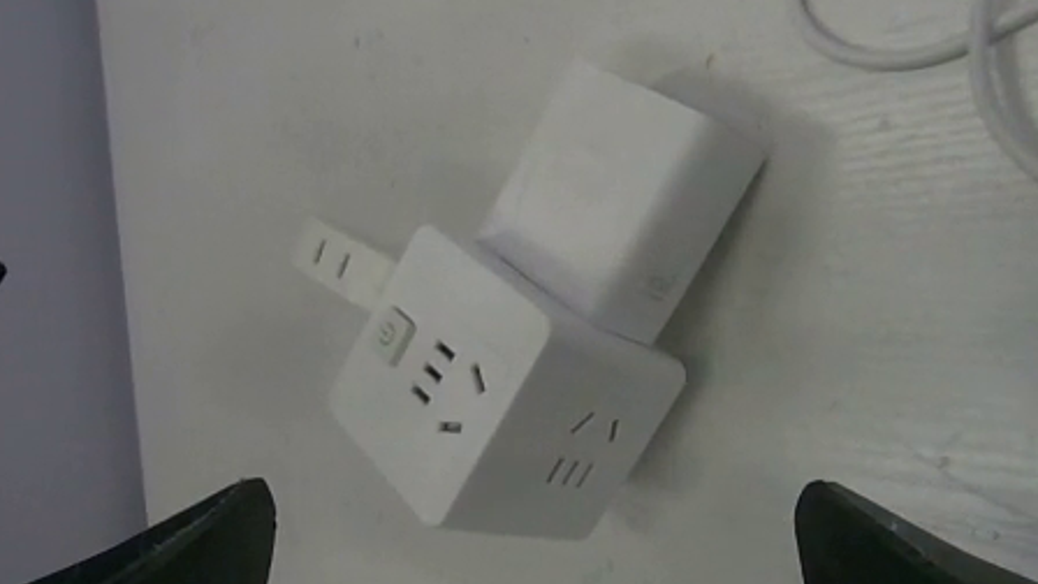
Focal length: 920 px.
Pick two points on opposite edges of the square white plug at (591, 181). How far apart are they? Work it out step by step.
True size ≈ 5.5 cm
Endpoints: (527, 146), (710, 247)
Apparent size = √((710 − 527)² + (247 − 146)²) = 209 px
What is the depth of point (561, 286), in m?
0.23
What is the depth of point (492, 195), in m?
0.32
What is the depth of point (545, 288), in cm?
22.8
